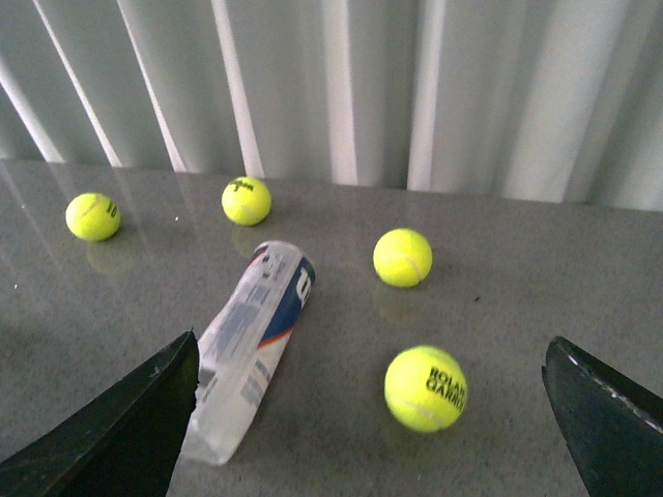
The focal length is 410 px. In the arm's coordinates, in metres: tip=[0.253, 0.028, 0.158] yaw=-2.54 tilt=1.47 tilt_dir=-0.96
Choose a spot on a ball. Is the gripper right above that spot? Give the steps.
Ball: pixel (425, 388)
Where the gripper would land: below the picture
Error right in the picture: about 0.045 m
Error up in the picture: about 0.122 m
Picture right, in the arm's axes = (cos(yaw), sin(yaw)) = (cos(-2.54), sin(-2.54)) = (-0.824, -0.566)
Picture up, in the arm's axes = (-sin(yaw), cos(yaw)) = (0.566, -0.824)
Move = error right * picture right + error up * picture up = 0.045 * (-0.824, -0.566) + 0.122 * (0.566, -0.824) = (0.032, -0.126) m
Goal = tip + move = (0.253, 0.028) + (0.032, -0.126) = (0.285, -0.098) m
Distance to move = sqrt(0.032^2 + (-0.126)^2) = 0.130 m
Lined up (within 0.02 m)? 0.130 >= 0.02, so no
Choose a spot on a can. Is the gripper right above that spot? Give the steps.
Can: pixel (248, 342)
Where the gripper would land: below the picture
Error right in the picture: about -0.098 m
Error up in the picture: about 0.174 m
Picture right, in the arm's axes = (cos(yaw), sin(yaw)) = (cos(-2.54), sin(-2.54)) = (-0.824, -0.566)
Picture up, in the arm's axes = (-sin(yaw), cos(yaw)) = (0.566, -0.824)
Move = error right * picture right + error up * picture up = -0.098 * (-0.824, -0.566) + 0.174 * (0.566, -0.824) = (0.179, -0.088) m
Goal = tip + move = (0.253, 0.028) + (0.179, -0.088) = (0.432, -0.060) m
Distance to move = sqrt(0.179^2 + (-0.088)^2) = 0.199 m
Lined up (within 0.02 m)? 0.199 >= 0.02, so no
